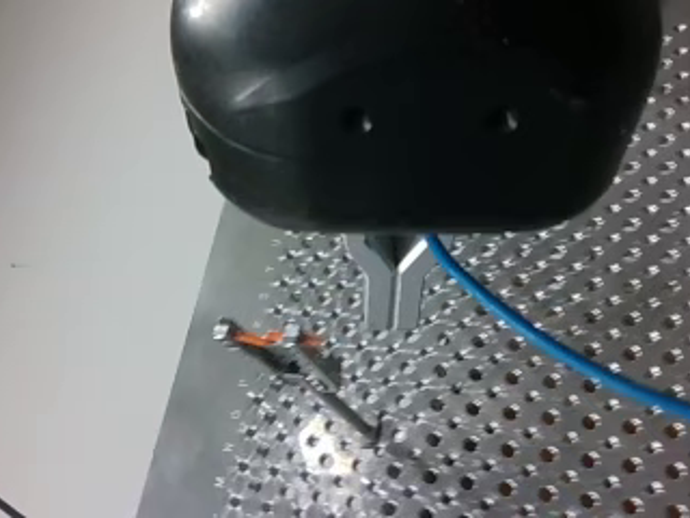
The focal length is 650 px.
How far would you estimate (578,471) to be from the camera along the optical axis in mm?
336

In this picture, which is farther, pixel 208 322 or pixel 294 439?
pixel 208 322

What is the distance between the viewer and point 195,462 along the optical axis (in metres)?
0.39

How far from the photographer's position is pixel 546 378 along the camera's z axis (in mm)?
363

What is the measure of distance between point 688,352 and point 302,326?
0.718 feet

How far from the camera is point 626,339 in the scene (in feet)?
1.18

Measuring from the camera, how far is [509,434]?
35.3 cm

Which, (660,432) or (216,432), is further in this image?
(216,432)

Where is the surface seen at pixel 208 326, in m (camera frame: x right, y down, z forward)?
(-0.091, 0.045, 0.434)

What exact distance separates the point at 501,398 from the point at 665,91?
0.23 metres

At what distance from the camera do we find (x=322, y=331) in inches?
16.17

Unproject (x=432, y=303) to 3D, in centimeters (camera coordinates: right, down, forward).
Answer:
(5.3, 2.7, 39.9)

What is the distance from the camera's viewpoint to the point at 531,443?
34.8 cm

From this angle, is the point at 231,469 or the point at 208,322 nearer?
the point at 231,469

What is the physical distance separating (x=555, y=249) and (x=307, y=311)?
158 mm

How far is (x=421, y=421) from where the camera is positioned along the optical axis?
370mm

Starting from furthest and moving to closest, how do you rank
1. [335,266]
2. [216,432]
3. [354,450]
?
[335,266], [216,432], [354,450]

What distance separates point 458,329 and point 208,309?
0.550ft

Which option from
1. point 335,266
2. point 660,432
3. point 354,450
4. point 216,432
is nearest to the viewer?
point 660,432

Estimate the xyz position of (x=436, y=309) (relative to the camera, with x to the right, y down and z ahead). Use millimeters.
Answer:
(55, 31, 396)

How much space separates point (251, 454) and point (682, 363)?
244mm

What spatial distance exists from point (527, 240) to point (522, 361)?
77 mm

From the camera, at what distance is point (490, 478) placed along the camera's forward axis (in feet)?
1.14
